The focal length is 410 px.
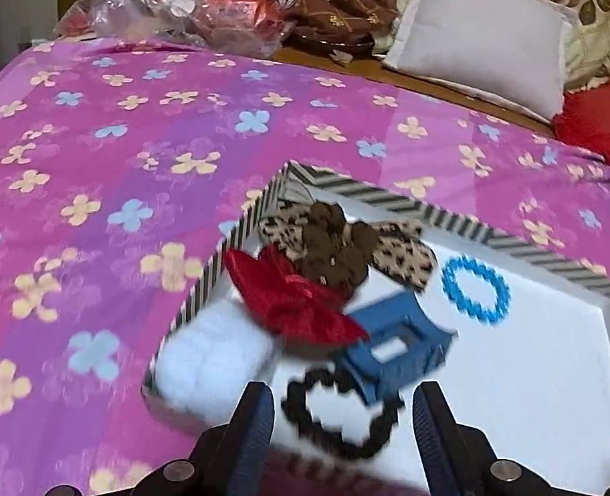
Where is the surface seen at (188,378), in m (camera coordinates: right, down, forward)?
(-0.054, 0.058, 0.176)

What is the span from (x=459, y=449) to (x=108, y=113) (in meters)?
0.50

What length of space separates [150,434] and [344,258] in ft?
0.53

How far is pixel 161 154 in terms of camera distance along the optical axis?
0.39 meters

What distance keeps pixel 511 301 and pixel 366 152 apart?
225 mm

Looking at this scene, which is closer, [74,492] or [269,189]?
[74,492]

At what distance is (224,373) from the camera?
175 mm

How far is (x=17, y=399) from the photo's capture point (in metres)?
0.20

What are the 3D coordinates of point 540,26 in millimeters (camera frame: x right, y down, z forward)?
(524, -533, 740)

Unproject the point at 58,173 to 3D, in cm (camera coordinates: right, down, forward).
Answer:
(-24.9, -7.9, 35.8)

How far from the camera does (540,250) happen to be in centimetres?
31.2

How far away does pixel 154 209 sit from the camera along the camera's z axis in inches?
13.19

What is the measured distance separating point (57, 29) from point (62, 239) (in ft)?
2.31

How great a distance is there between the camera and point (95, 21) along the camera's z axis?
0.59 meters

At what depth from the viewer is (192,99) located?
49.0cm

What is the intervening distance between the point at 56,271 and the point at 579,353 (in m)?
0.42

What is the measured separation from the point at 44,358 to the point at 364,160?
0.35m

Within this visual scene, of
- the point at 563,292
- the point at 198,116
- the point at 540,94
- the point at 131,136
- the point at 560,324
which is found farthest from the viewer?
the point at 540,94

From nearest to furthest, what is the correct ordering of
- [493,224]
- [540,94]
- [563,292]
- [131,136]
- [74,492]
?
[74,492] → [563,292] → [493,224] → [131,136] → [540,94]

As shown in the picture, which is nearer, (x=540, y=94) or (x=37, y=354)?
(x=37, y=354)

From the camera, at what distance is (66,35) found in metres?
0.68

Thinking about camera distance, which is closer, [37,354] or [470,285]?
[37,354]

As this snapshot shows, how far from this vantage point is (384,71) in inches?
30.00
